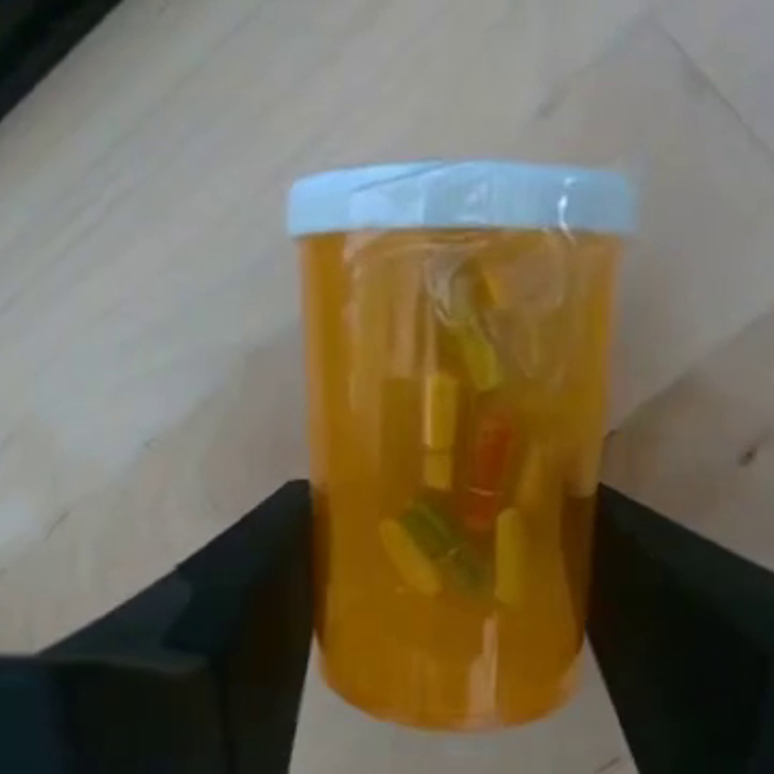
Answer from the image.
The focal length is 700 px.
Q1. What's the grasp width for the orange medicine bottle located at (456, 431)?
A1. approximately 38 mm

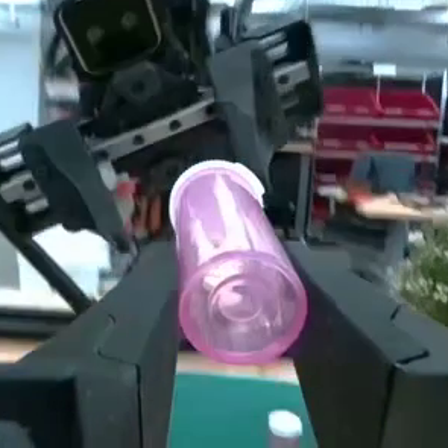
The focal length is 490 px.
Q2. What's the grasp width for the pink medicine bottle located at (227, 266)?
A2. approximately 20 mm

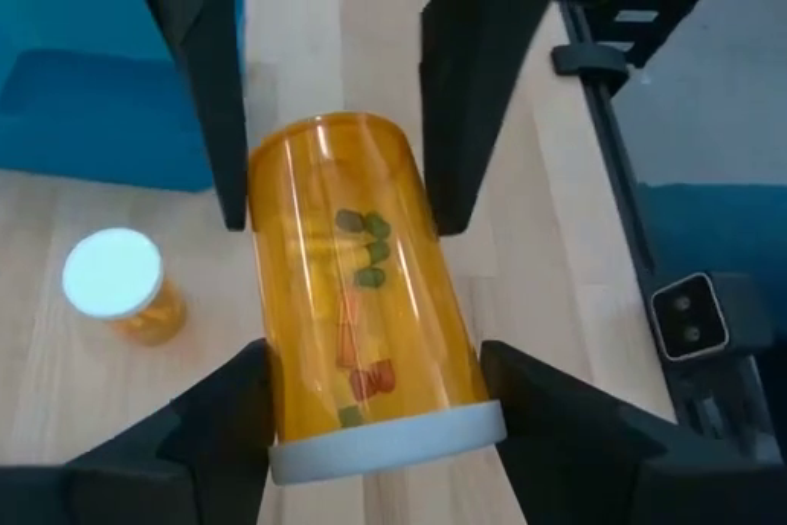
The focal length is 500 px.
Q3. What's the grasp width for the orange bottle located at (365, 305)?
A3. approximately 37 mm

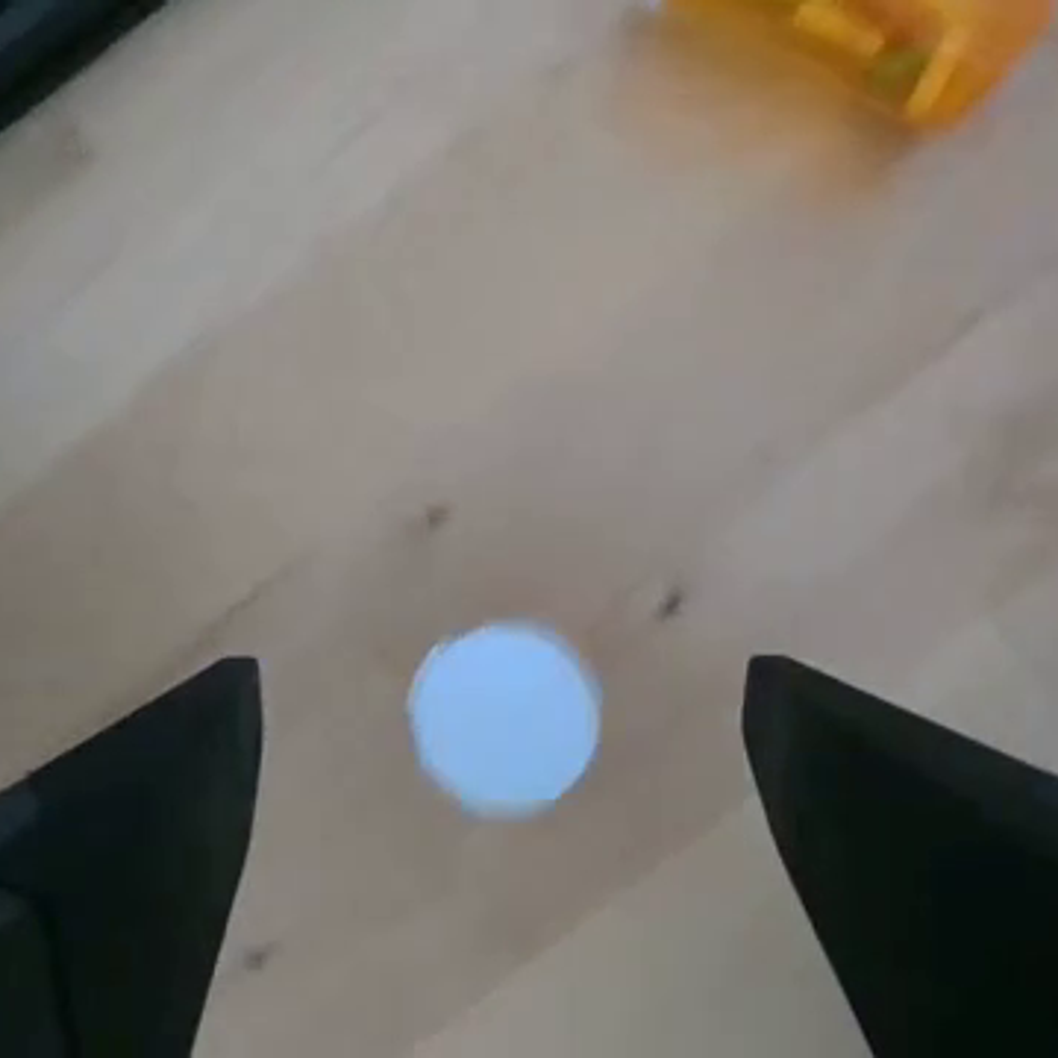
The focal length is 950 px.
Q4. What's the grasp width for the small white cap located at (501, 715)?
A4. approximately 27 mm

